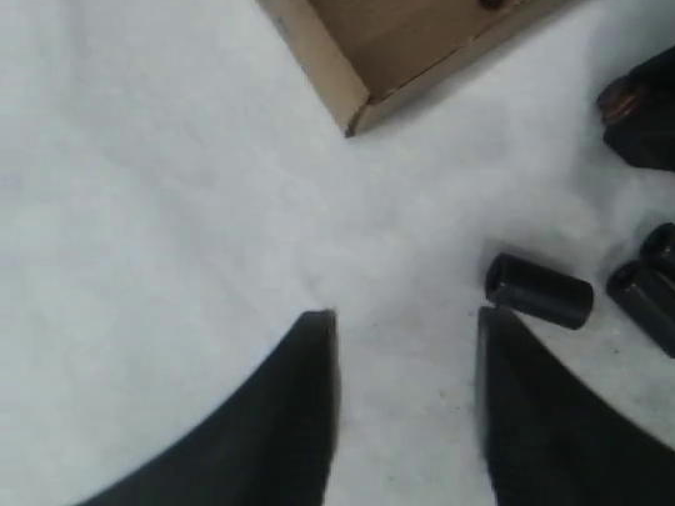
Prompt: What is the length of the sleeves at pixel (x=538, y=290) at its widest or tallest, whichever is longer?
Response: around 3.8 centimeters

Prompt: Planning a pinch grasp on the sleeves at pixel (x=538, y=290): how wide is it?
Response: around 1.7 centimeters

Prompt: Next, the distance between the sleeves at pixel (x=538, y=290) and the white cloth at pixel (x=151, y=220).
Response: around 13.2 centimeters

